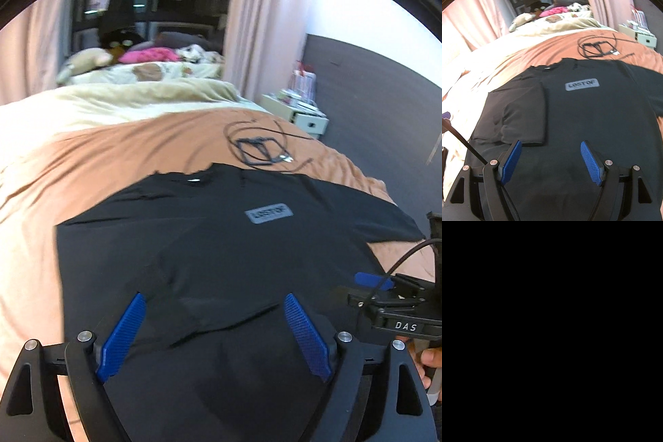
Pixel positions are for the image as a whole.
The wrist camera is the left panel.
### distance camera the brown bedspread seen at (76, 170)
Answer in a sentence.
Looking through the camera, the brown bedspread seen at (76, 170) is about 0.420 meters away.

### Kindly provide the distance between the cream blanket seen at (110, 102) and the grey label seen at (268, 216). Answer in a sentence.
In the real scene, the cream blanket seen at (110, 102) and the grey label seen at (268, 216) are separated by 0.813 meters, point to point.

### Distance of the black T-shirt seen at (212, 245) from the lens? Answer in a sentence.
The black T-shirt seen at (212, 245) lies at roughly 0.339 meters from the camera.

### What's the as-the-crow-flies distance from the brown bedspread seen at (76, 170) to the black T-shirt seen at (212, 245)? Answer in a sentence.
As the crow flies, the brown bedspread seen at (76, 170) to the black T-shirt seen at (212, 245) is 0.394 meters.

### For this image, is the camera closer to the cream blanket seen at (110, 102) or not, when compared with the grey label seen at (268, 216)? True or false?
false

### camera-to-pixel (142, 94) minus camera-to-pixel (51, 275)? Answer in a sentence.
Along the optical axis, pixel (142, 94) is offset behind pixel (51, 275) by 0.509 meters.

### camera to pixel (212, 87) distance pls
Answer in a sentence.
The picture puts pixel (212, 87) at a depth of 0.876 meters.

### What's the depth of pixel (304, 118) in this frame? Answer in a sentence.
From where the picture was taken, pixel (304, 118) is about 1.279 meters away.

